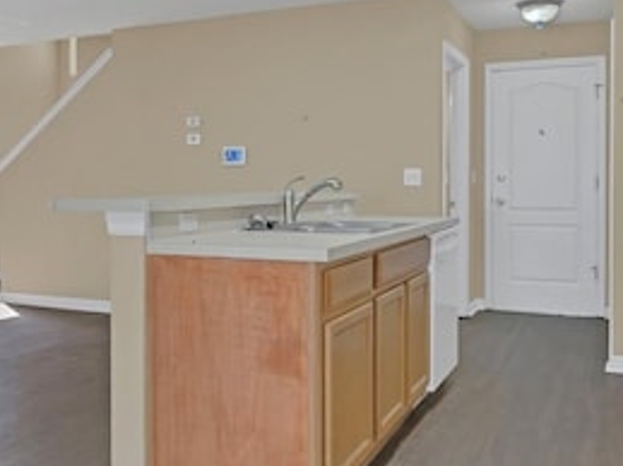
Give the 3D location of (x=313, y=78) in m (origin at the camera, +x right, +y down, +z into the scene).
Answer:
(0.01, -1.16, 5.48)

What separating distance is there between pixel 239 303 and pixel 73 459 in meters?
1.17

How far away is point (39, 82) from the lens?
321 inches

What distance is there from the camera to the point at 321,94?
17.9 ft

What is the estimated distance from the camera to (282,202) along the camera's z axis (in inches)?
131

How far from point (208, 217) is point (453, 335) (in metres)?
1.75

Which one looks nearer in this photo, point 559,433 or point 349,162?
point 559,433

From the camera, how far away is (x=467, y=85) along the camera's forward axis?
242 inches

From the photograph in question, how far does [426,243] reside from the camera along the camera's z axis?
3384 millimetres

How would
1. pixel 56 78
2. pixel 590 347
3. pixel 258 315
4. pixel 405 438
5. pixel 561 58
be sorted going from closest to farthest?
pixel 258 315 < pixel 405 438 < pixel 590 347 < pixel 561 58 < pixel 56 78

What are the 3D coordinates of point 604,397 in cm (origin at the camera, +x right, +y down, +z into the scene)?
(149, 84, 383)

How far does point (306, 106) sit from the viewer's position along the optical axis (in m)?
5.51

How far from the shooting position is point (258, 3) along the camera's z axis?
17.5ft

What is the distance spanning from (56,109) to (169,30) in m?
1.26

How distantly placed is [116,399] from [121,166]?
3941 mm

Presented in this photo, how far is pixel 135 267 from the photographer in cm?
244

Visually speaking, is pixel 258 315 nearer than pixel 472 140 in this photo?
Yes

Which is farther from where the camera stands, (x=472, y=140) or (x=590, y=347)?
(x=472, y=140)

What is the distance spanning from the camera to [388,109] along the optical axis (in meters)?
5.25

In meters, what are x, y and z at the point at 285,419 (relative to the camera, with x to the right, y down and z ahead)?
(-0.09, 0.57, 2.25)

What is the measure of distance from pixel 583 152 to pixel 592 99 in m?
0.43

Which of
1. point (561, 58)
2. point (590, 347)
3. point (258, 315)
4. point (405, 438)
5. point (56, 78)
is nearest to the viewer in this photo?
point (258, 315)

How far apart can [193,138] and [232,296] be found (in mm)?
3776
